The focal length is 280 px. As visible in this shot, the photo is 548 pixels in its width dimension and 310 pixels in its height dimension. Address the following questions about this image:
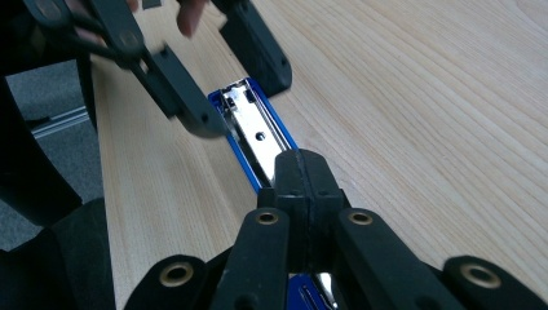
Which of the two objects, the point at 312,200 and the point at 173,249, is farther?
the point at 173,249

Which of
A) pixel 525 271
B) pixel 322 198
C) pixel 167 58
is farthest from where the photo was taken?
pixel 525 271

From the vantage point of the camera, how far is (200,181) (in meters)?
0.171

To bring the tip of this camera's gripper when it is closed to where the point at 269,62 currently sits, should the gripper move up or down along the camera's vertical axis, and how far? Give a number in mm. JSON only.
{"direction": "up", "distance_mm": 46}

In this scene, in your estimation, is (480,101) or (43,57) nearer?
(480,101)

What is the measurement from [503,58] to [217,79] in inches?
8.50

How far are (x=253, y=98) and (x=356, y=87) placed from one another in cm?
10.4

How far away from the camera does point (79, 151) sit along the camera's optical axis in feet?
3.433

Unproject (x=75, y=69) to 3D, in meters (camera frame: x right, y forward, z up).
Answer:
(-0.959, 1.350, 0.415)

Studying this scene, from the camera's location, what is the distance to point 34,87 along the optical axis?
4.285 ft

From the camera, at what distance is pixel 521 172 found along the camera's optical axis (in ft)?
0.505

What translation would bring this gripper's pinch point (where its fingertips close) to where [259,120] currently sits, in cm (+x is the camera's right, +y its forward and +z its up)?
(-1.5, 1.0, 2.1)

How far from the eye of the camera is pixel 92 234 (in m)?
0.248

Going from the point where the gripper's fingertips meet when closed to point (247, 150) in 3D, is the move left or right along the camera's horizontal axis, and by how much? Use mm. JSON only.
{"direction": "left", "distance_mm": 20}

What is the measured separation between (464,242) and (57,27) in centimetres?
18.8

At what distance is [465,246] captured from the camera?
0.443 ft

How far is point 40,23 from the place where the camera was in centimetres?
8.6

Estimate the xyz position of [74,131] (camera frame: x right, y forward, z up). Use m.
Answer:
(-0.795, 1.114, 0.094)

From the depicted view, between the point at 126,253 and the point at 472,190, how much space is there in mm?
190

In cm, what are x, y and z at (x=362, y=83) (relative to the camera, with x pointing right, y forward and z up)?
(6.5, 20.6, 5.3)

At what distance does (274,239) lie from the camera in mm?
62

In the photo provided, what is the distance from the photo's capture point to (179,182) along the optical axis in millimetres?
172

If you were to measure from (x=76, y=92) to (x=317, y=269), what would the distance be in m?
1.502

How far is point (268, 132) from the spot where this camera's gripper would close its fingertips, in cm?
2.0

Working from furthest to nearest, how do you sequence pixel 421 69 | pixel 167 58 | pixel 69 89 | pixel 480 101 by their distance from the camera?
pixel 69 89
pixel 421 69
pixel 480 101
pixel 167 58

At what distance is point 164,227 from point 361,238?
125 millimetres

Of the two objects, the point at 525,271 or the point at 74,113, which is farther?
the point at 74,113
